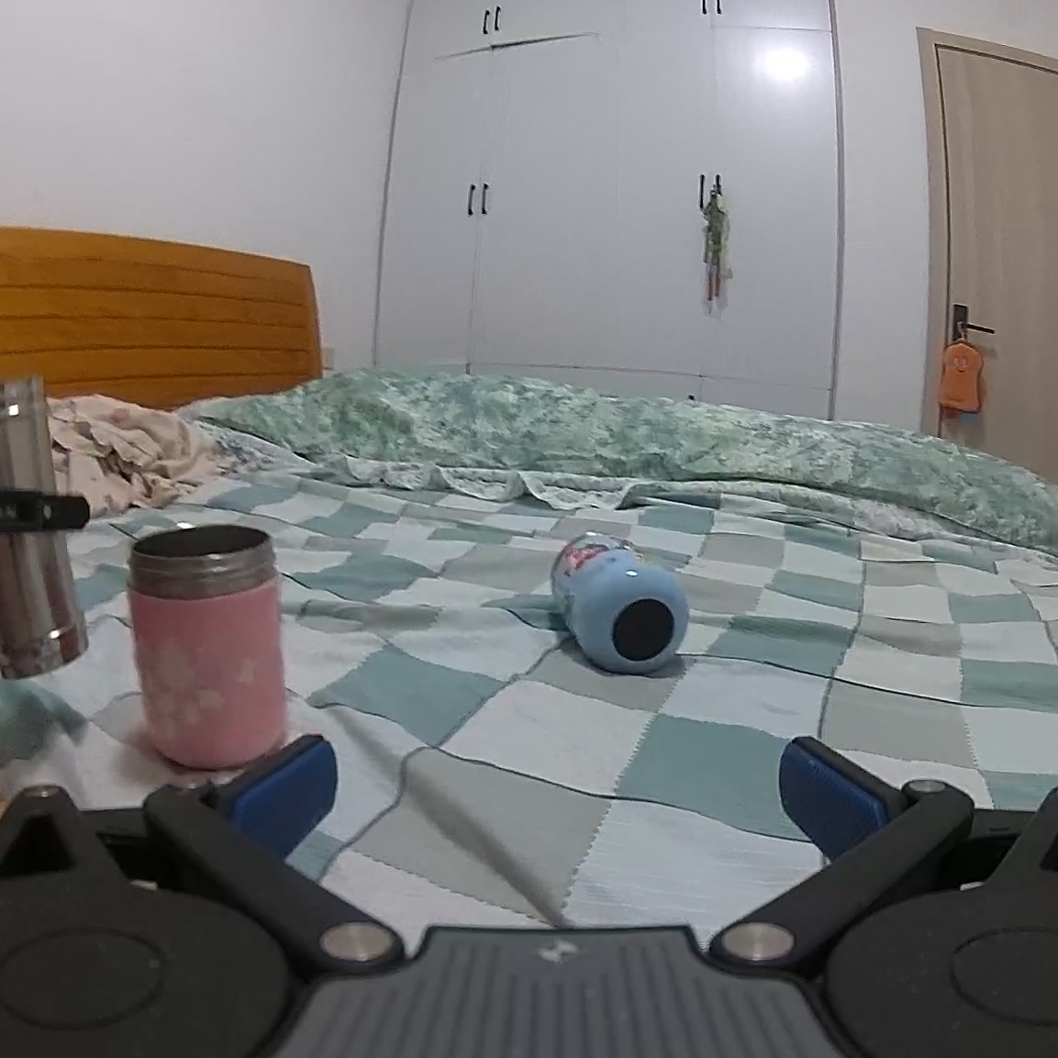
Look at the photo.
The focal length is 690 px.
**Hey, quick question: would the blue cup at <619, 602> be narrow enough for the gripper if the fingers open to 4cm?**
Nope

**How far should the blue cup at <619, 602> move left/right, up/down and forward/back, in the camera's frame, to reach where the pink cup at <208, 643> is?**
20.3cm left, 1.4cm down, 16.8cm back

